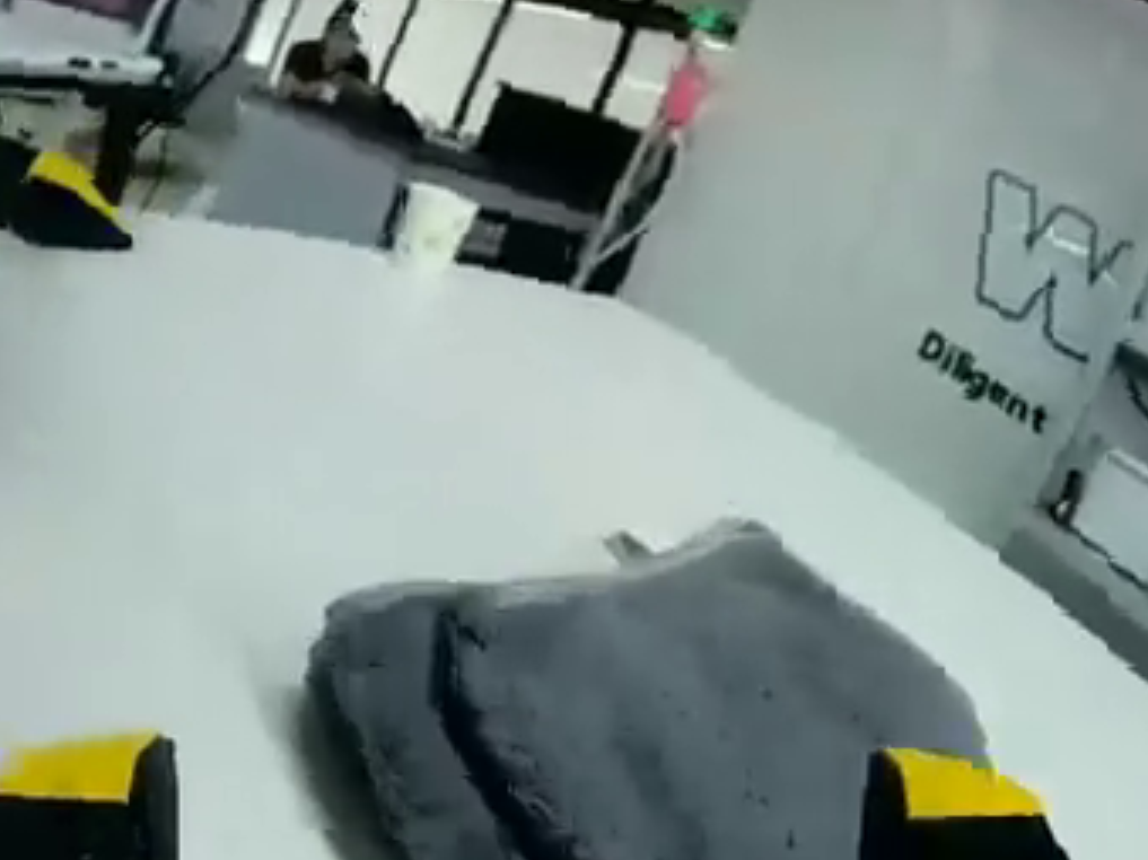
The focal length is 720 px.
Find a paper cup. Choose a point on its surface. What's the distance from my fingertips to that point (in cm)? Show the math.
Where the fingertips would meet: at (553, 721), depth ≈ 12.8 cm
Paper cup: at (438, 218), depth ≈ 66.2 cm
Ahead = object depth − fingertip depth = 66.2 − 12.8 = 53.4 cm
Right of the fingertips ≈ -6.4 cm
Down from the fingertips ≈ -25.6 cm
Distance = √(ahead² + right² + down²) = √(53.4² + (-6.4)² + (-25.6)²) = 59.6 cm
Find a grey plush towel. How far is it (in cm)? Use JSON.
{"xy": [611, 766], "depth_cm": 15.3}
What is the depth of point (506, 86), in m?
3.683
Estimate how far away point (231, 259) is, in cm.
52.8
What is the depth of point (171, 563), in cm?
21.8
